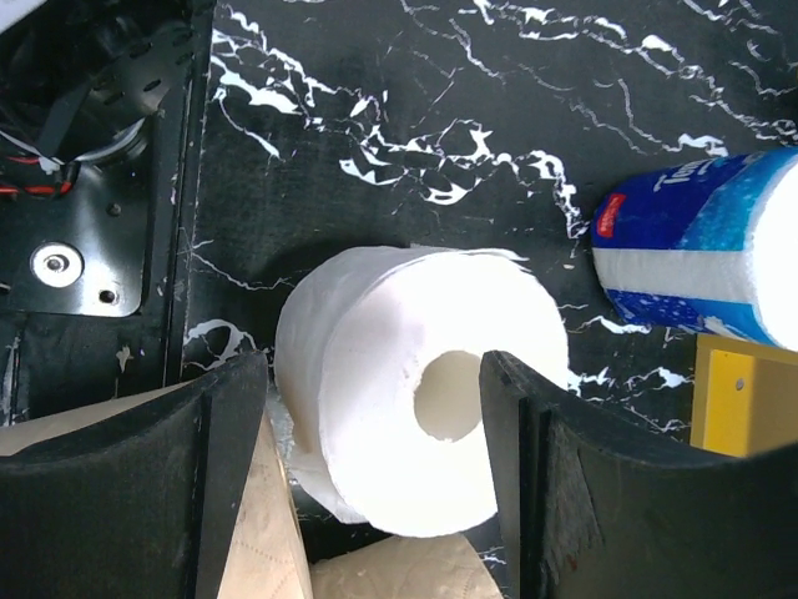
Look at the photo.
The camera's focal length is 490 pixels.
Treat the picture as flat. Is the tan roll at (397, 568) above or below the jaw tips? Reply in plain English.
In the picture, the tan roll at (397, 568) is below the jaw tips.
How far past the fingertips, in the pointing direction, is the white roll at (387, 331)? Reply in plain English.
Moving straight along its axis, the tool tip reaches the level of the white roll at (387, 331) after 0.8 inches.
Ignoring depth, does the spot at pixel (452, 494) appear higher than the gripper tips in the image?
No.
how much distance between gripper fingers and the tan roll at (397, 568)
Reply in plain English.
The distance from the fingertips to the tan roll at (397, 568) is 5.8 inches.
